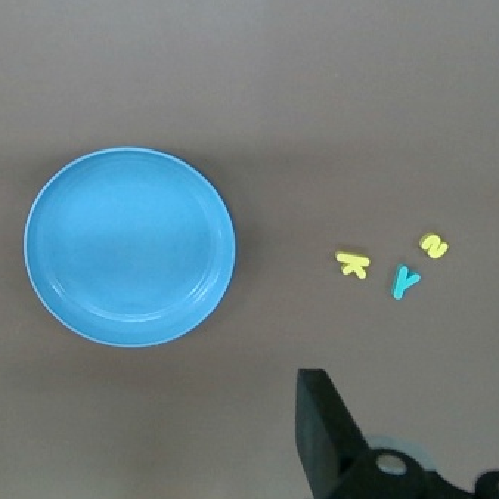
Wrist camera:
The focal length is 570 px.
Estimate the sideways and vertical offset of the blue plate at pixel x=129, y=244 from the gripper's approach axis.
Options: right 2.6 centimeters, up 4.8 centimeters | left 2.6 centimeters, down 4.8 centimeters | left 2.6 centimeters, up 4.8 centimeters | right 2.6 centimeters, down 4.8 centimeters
left 2.6 centimeters, down 4.8 centimeters
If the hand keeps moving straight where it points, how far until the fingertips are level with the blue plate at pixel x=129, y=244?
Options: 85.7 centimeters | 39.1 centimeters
39.1 centimeters
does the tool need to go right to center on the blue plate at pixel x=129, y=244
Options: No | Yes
No
